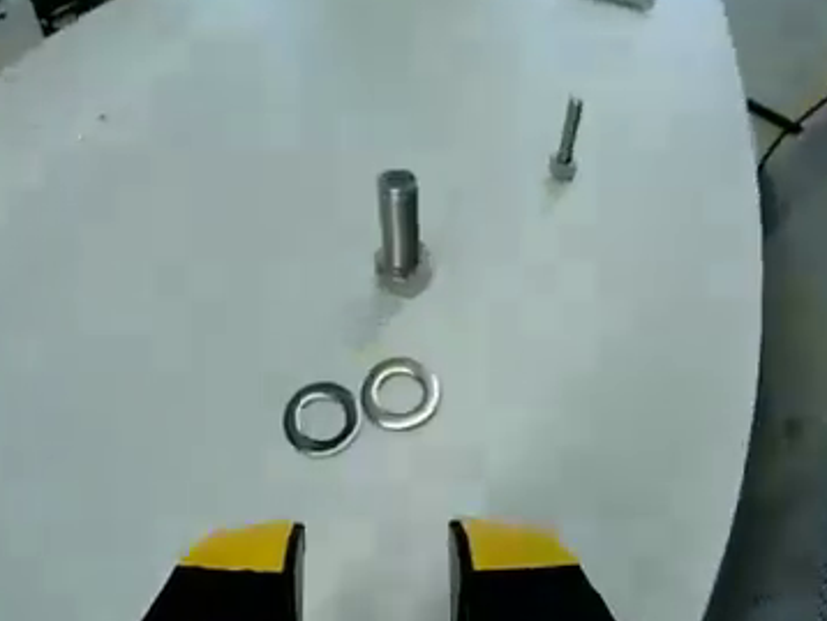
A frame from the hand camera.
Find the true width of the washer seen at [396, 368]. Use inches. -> 1.5
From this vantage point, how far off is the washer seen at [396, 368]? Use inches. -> 9.4
